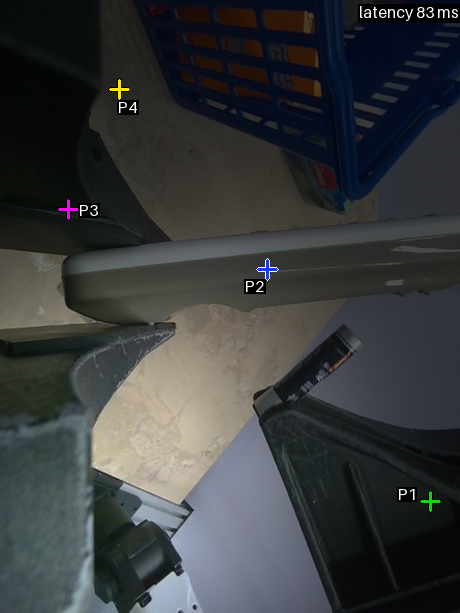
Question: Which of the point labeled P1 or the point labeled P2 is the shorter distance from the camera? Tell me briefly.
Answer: The point labeled P2 is closer to the camera.

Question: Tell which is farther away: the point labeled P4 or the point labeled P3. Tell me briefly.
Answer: Probably the point labeled P4.

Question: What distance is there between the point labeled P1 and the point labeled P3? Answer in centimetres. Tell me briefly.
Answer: About 15.1 cm apart.

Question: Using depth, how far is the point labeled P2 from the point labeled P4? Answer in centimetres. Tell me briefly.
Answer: Somewhere around 28.9 cm.

